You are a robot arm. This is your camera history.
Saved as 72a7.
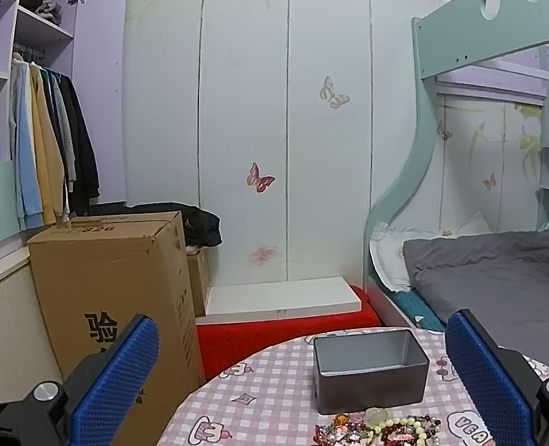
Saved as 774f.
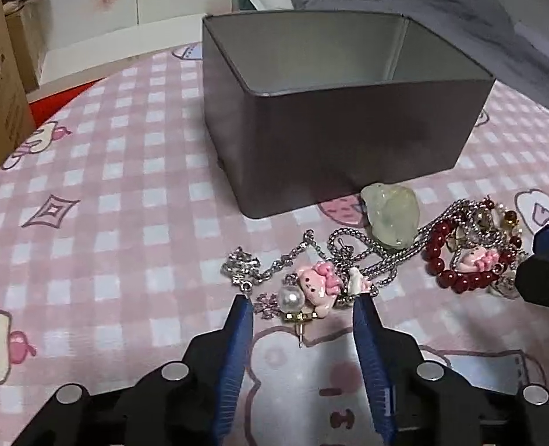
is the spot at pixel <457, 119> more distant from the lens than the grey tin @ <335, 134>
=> yes
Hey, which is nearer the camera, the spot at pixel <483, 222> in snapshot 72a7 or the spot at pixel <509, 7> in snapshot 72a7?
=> The spot at pixel <509, 7> in snapshot 72a7 is closest.
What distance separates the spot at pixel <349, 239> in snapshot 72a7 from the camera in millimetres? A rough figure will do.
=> 1696mm, roughly.
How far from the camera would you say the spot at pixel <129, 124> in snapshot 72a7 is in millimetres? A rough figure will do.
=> The spot at pixel <129, 124> in snapshot 72a7 sits about 1499mm away.
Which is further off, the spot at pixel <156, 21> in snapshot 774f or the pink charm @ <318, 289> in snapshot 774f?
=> The spot at pixel <156, 21> in snapshot 774f, by depth.
